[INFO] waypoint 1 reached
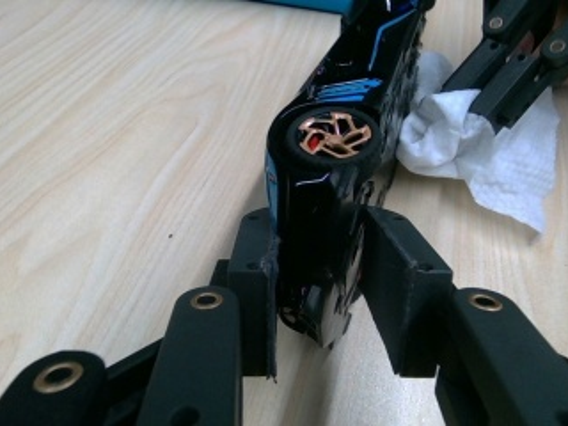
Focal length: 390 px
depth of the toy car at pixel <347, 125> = 8.6 cm
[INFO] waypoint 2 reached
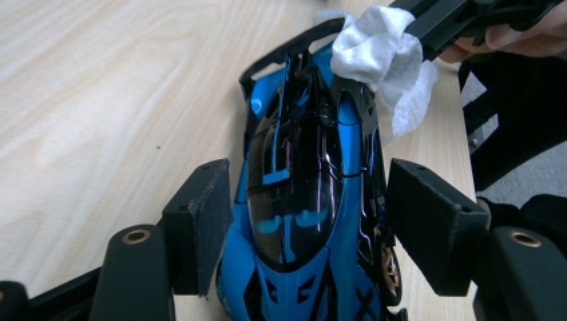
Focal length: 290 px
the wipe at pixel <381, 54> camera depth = 11.3 cm
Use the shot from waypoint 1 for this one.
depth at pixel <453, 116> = 13.9 cm
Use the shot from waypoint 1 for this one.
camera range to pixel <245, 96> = 19.9 cm
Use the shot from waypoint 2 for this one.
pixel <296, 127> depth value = 11.0 cm
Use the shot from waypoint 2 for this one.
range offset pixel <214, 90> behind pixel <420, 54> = 6.5 cm
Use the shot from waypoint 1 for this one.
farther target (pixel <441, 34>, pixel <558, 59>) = Pixel <441, 34>
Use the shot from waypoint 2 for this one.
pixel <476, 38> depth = 15.7 cm
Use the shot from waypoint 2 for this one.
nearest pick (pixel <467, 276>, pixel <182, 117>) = Pixel <467, 276>
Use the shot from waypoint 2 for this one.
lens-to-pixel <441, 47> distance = 12.2 cm
